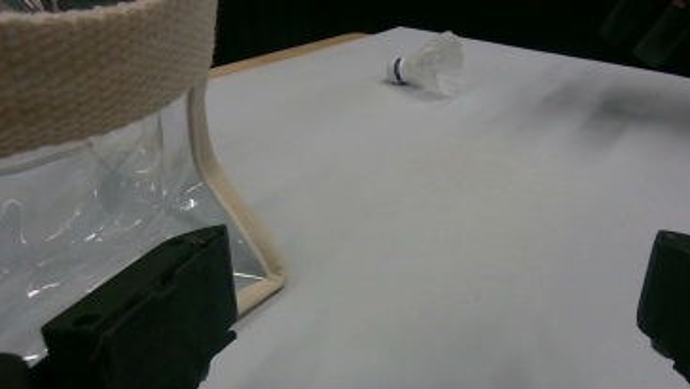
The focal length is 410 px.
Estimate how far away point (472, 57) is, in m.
0.55
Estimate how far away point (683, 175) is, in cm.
31.1
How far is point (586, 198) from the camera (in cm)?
28.0
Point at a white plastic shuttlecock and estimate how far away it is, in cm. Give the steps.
Pixel: (427, 71)
Edges: (387, 64), (461, 64)
Size in the image = 461 - 387 = 74 px
Real size ≈ 8.3 cm
Distance = focal length · real size / size in the image = 410 · 8.3 / 74 = 46.0 cm
